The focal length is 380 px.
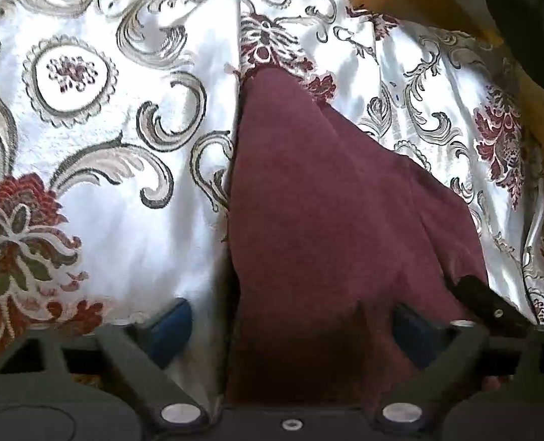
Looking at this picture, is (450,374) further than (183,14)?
No

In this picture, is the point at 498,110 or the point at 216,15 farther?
the point at 498,110

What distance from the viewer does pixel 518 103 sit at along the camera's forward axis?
438mm

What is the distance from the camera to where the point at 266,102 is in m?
0.23

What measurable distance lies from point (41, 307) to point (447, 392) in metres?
0.16

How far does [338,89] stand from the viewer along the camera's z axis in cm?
32.8

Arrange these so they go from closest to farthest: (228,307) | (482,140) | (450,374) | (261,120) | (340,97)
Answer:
(450,374) → (228,307) → (261,120) → (340,97) → (482,140)

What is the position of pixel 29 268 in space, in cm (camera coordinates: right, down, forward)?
(-11.2, 2.2, 14.6)

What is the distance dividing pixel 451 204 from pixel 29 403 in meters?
0.28

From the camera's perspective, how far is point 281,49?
0.31m

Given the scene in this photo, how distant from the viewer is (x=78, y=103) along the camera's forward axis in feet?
0.62

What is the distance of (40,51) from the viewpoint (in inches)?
7.20

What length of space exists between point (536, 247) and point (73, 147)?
20.28 inches

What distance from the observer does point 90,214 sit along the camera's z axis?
0.18 m

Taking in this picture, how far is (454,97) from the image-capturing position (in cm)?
40.7

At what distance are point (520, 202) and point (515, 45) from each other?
21.1cm

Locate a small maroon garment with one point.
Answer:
(329, 220)

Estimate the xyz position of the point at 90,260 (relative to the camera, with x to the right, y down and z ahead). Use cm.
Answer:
(-8.7, 1.9, 16.5)

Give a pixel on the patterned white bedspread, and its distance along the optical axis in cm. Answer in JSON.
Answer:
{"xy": [37, 79], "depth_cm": 17.4}
